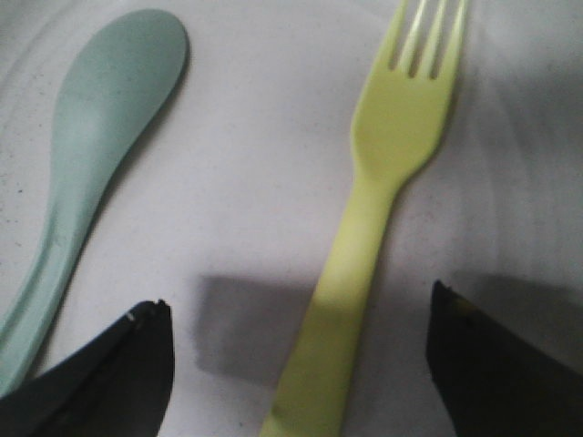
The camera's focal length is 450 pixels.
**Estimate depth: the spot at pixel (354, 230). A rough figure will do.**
134 mm

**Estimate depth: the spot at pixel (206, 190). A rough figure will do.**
149 mm

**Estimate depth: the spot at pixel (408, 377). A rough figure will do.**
133 mm

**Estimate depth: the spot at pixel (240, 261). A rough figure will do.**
146 mm

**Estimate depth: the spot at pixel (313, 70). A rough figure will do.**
146 mm

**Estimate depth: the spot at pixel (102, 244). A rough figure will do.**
154 mm

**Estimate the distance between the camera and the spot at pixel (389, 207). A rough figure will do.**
132 mm

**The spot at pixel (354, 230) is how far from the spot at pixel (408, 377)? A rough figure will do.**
46 mm

